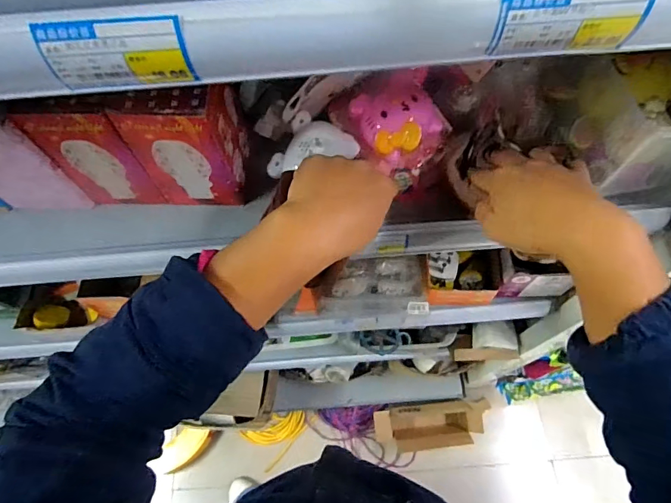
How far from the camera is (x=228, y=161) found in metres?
0.39

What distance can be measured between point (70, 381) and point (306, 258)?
0.17 m

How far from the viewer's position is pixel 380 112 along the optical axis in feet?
1.33

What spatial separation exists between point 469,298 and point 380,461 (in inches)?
35.82

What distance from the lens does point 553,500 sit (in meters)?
1.27

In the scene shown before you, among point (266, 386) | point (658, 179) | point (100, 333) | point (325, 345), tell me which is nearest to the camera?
point (100, 333)

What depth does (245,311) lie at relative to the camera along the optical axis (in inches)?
12.07

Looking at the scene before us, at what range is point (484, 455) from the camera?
1383mm

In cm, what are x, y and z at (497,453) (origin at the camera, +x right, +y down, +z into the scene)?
(52.5, 65.4, 137.2)

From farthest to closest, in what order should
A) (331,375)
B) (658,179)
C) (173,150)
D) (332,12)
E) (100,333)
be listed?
1. (331,375)
2. (658,179)
3. (173,150)
4. (100,333)
5. (332,12)

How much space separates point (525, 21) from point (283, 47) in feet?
0.39

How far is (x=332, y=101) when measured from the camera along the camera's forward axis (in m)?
0.45

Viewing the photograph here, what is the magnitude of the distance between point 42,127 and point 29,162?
0.200 feet

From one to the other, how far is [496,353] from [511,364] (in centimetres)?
38.1

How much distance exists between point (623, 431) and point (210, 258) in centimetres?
31.1

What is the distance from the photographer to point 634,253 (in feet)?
0.90

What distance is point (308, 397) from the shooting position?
1369mm

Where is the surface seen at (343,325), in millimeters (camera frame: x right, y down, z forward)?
(13, 123, 706)

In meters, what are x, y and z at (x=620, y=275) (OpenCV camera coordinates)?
(0.186, 0.016, 0.276)

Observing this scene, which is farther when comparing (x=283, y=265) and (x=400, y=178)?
(x=400, y=178)

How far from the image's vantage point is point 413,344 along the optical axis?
93.2 centimetres

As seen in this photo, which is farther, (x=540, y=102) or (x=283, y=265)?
(x=540, y=102)
